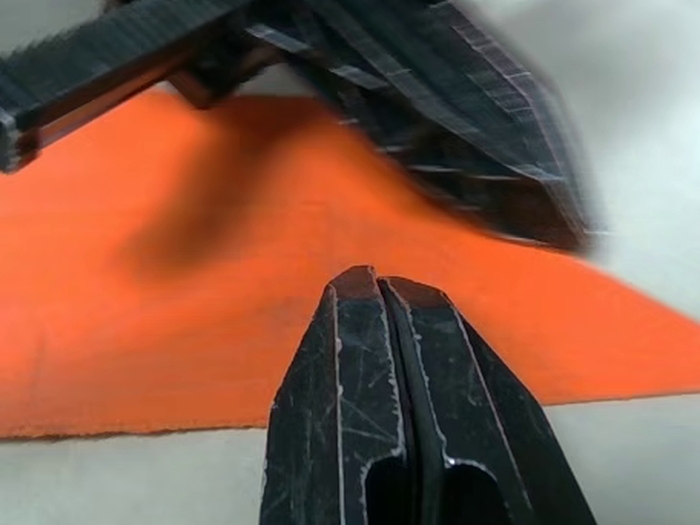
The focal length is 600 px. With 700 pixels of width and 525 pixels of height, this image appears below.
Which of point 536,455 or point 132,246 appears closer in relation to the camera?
point 536,455

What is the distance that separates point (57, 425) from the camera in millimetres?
89

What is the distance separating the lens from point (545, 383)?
0.098 metres

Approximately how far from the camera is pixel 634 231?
12.3cm

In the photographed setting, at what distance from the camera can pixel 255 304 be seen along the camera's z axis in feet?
0.341

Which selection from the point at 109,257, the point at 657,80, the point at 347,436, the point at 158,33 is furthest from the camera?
the point at 657,80

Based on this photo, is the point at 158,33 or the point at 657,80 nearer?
the point at 158,33

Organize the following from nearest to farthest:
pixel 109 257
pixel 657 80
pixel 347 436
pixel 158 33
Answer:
pixel 347 436 < pixel 158 33 < pixel 109 257 < pixel 657 80

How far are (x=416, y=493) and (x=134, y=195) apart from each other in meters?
0.081

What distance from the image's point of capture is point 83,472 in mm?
87

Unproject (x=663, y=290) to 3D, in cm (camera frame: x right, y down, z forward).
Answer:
(5.9, 0.5, 11.4)

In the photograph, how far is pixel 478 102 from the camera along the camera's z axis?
101mm

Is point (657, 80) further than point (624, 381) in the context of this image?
Yes

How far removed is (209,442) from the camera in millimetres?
90

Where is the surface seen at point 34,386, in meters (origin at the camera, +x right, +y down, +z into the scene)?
(-0.048, 0.019, 0.092)

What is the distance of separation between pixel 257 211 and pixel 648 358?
7.5cm

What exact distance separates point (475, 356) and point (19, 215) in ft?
0.288

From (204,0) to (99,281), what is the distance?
1.99 inches

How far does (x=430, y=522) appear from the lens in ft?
0.203

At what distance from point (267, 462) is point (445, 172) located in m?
0.062

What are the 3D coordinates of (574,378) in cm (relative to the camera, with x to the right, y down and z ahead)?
(3.6, 1.9, 10.0)

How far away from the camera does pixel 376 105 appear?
0.339ft
